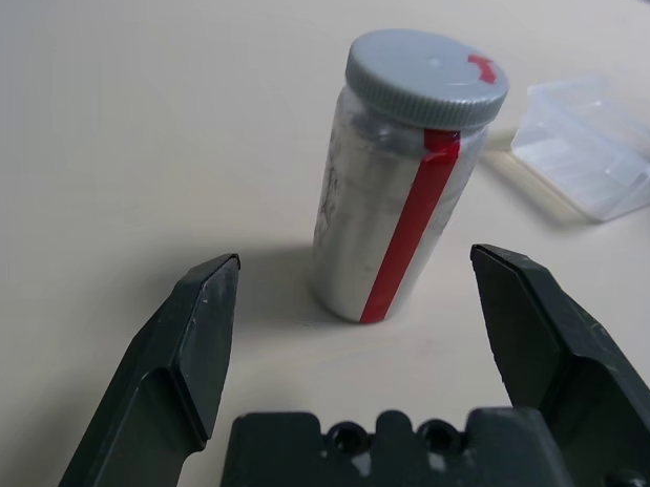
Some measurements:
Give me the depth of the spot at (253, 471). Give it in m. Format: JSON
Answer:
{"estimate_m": 0.056}
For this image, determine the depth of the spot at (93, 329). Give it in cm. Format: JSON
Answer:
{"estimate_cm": 16.6}
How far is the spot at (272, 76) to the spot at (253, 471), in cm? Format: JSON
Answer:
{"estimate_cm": 32.5}
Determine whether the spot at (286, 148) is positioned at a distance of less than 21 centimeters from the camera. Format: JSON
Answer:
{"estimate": false}
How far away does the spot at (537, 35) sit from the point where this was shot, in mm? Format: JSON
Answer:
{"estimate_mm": 530}
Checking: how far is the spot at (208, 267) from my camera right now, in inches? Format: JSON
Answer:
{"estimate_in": 4.3}
